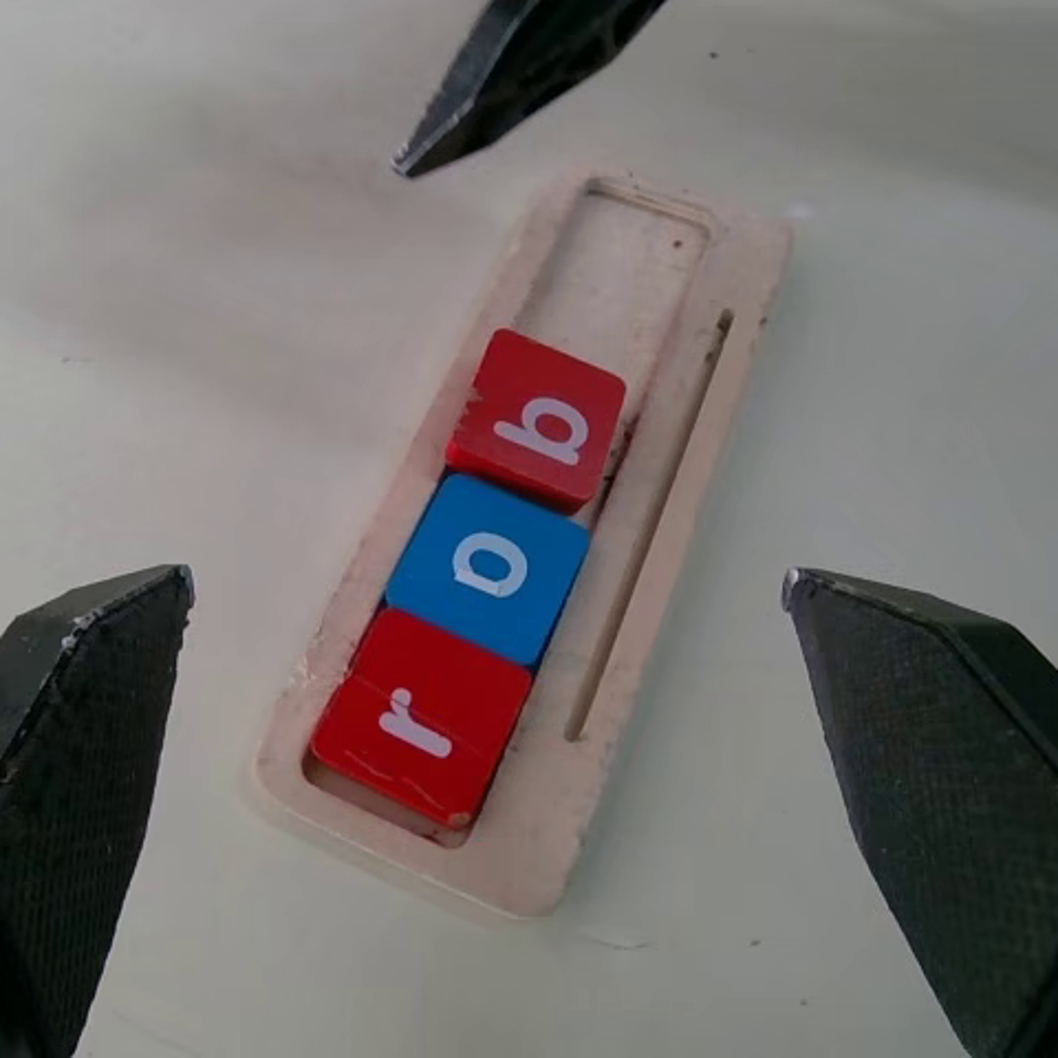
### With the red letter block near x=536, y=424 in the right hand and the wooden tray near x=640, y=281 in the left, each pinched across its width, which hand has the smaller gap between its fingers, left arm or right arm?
Right arm

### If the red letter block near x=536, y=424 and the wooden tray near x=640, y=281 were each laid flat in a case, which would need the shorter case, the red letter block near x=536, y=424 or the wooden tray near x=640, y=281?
The red letter block

